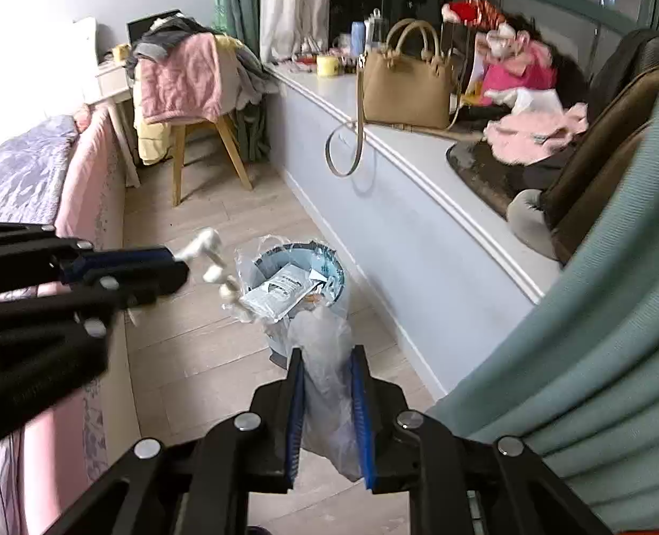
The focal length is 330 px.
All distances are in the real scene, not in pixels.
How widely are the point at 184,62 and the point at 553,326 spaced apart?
4.048ft

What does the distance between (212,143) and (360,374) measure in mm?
2140

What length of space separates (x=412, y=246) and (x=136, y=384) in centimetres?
94.5

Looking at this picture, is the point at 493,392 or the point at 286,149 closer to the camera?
the point at 493,392

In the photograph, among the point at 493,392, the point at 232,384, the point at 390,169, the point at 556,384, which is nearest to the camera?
the point at 556,384

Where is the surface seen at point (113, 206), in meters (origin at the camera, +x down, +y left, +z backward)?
(-0.287, 0.978, -1.216)

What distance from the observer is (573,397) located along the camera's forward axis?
0.301 m

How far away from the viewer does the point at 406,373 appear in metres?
0.959

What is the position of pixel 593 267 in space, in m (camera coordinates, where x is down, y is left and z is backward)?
(-0.004, -0.289, -0.268)

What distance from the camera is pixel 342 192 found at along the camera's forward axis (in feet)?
3.527

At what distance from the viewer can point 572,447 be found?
307mm

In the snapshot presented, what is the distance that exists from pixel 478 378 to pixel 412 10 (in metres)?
1.686

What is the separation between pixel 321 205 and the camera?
1283 millimetres

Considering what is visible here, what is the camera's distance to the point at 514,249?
19.90 inches

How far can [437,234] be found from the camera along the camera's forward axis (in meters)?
0.697

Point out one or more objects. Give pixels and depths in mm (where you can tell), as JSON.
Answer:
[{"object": "clear bag", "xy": [324, 355]}, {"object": "bedspread", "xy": [10, 179]}, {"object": "wood floor", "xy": [202, 355], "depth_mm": 968}]

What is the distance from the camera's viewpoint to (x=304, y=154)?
4.149 ft

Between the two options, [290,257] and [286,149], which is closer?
[290,257]
